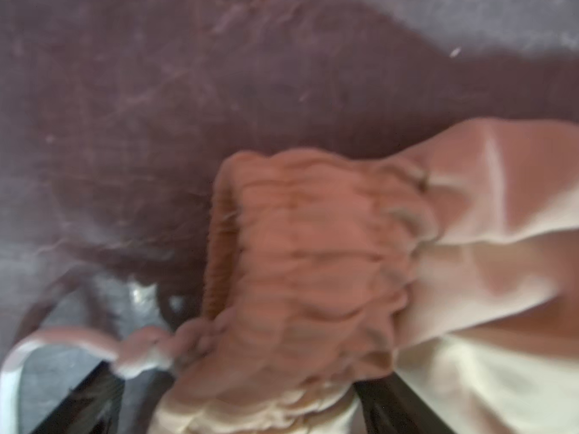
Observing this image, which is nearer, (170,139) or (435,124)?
(170,139)

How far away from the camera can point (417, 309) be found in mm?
82

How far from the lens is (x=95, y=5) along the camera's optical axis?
0.194 ft

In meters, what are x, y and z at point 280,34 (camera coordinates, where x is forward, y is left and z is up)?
(0.076, 0.003, 0.046)

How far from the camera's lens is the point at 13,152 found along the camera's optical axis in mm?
63

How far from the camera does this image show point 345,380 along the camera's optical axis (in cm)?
7.8

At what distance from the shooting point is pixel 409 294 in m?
0.08

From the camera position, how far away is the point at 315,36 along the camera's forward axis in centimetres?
7.9

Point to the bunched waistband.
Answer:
[299, 258]

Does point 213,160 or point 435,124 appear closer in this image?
point 213,160

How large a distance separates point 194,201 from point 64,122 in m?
0.04

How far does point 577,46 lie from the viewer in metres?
0.11

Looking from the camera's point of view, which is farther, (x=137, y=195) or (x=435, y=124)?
(x=435, y=124)

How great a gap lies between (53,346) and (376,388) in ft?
0.33

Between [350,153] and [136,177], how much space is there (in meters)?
0.07

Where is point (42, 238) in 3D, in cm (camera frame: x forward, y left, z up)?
(7.3, 7.2, -0.6)

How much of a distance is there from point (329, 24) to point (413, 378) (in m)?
0.10

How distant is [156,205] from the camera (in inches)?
3.17
